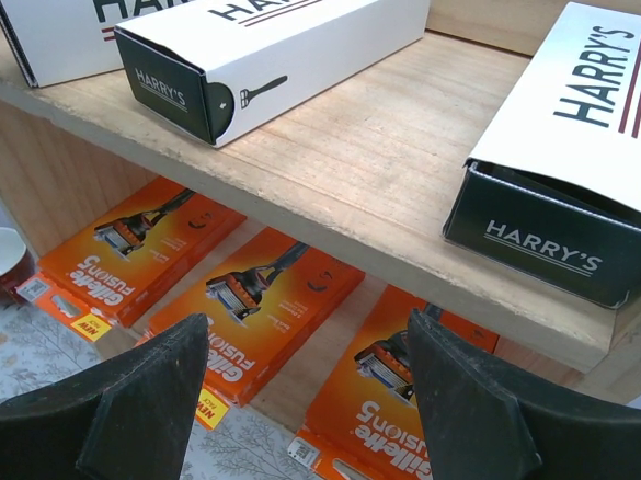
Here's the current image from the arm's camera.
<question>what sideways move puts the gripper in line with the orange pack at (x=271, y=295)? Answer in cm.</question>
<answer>3.4 centimetres to the left</answer>
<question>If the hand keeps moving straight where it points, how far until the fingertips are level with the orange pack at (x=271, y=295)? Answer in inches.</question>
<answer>5.4 inches</answer>
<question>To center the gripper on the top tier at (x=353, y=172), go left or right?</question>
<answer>right</answer>
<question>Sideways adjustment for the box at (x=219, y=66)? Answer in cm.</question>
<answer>3.2 centimetres to the left</answer>
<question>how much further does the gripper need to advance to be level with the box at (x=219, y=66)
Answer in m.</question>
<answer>0.074 metres</answer>
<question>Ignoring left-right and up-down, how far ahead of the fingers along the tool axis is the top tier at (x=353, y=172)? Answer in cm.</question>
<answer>5.8 centimetres</answer>
